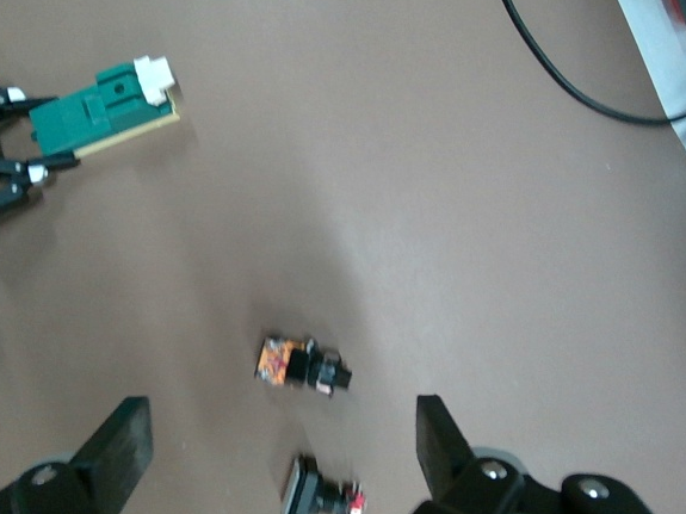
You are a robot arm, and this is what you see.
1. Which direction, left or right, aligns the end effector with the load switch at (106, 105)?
Left.
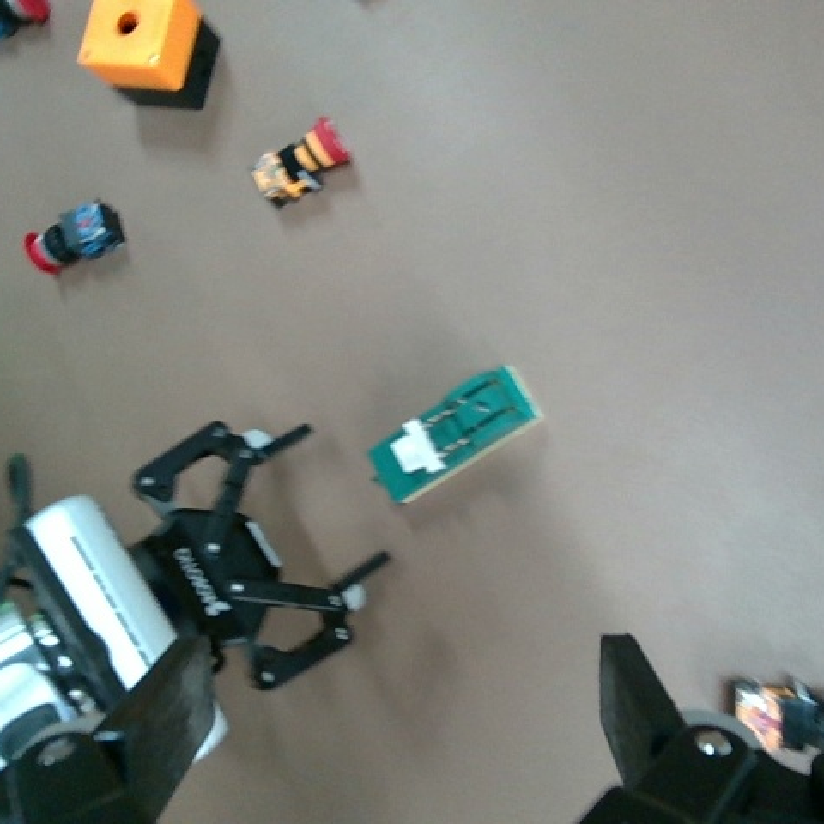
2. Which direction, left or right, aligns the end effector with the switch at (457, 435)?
Right.
